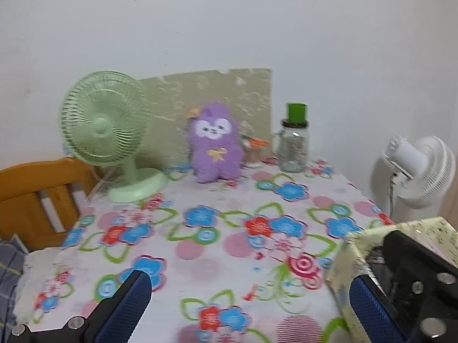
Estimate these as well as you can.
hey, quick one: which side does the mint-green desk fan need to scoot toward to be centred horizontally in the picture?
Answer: right
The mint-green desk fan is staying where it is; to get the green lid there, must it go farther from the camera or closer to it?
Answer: closer
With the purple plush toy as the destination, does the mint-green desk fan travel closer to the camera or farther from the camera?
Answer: farther
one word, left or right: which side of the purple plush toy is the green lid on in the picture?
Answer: right
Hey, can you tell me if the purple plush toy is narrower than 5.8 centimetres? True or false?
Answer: False
